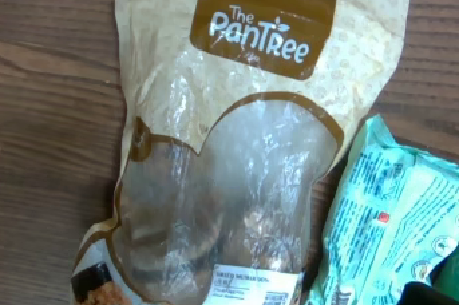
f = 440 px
Prompt: To widen the gripper's gap from the white printed label at (x=248, y=300), is a move to the left or to the right needed?
Options: left | right
Response: left

Prompt: In the picture, would the white printed label at (x=248, y=300) be moved right or left to get to the teal packet at (x=411, y=199)?
Options: right | left
Response: right

Prompt: If we drive the gripper forward 27 cm, do the fingertips stop short of the point where they'd be even with the teal packet at (x=411, y=199)?
Options: No | Yes
Response: No

Prompt: Does the gripper undershoot the white printed label at (x=248, y=300) with its fingertips when it advances 7 cm in its pointing direction?
Options: Yes | No
Response: Yes

